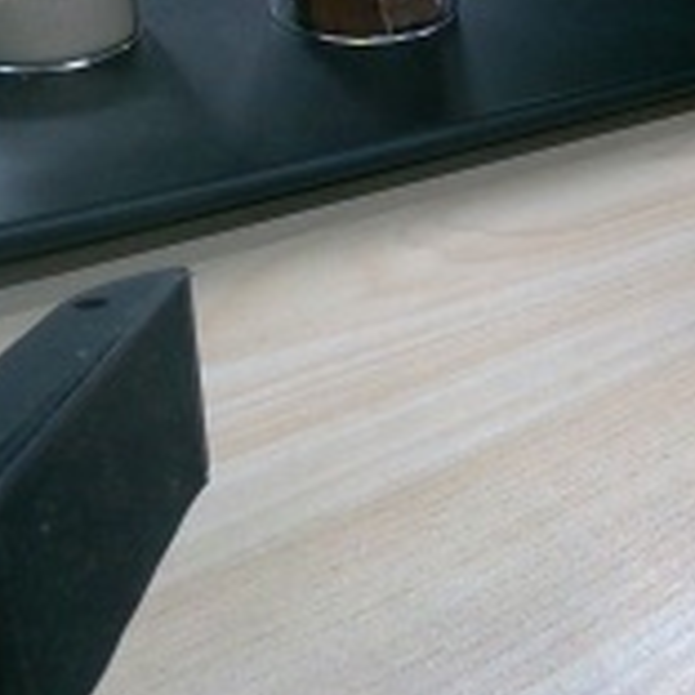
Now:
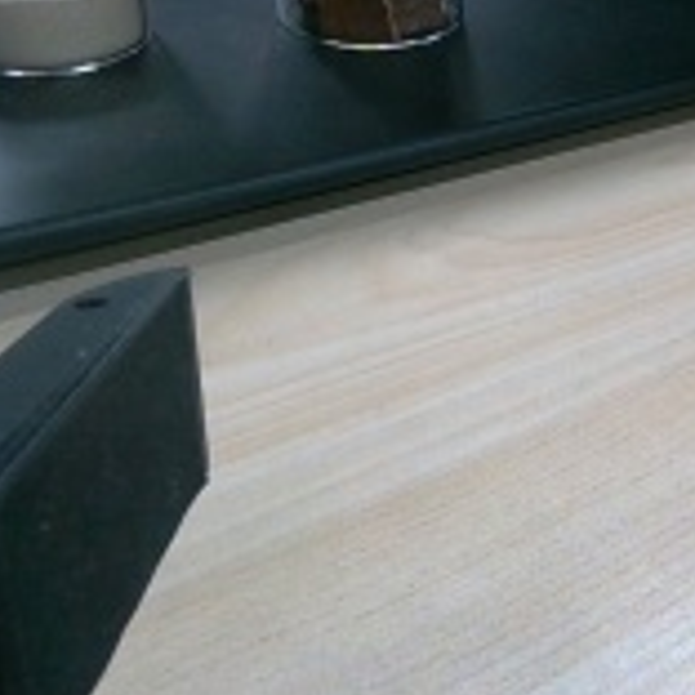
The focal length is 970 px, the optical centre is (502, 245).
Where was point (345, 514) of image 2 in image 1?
[339, 511]
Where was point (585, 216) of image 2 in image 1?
[580, 209]
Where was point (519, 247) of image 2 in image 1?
[513, 241]
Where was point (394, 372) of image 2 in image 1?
[388, 367]
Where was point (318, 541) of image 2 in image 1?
[313, 538]
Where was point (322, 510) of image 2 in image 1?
[317, 507]
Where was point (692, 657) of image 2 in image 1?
[689, 652]
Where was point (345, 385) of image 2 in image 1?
[339, 381]
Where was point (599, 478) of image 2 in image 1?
[594, 473]
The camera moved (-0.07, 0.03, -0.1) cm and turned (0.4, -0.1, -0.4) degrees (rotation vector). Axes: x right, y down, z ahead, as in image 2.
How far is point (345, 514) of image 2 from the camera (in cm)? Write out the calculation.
Same point in image 1: (339, 511)
Lens distortion: small
Corrected for the turn = (339, 511) rotated by (-0.4, 0.1, 0.4) degrees = (339, 517)
Shift in x = 339 - 345 = -6 px, too small to triangulate
Depth by eye ~ 16.5 cm
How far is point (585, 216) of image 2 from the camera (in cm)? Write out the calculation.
Same point in image 1: (580, 209)
Lens distortion: small
Corrected for the turn = (580, 209) rotated by (-0.4, 0.1, 0.4) degrees = (582, 216)
Shift in x = 582 - 585 = -3 px, too small to triangulate
Depth by eye ~ 25.2 cm
